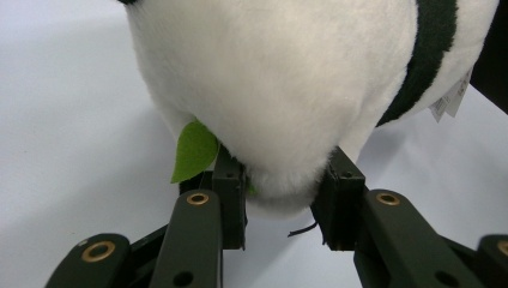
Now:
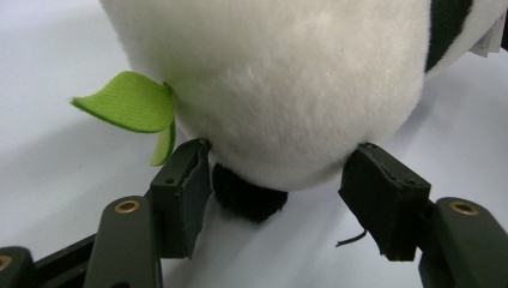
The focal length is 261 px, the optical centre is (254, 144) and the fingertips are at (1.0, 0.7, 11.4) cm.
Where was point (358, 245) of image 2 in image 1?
[306, 236]
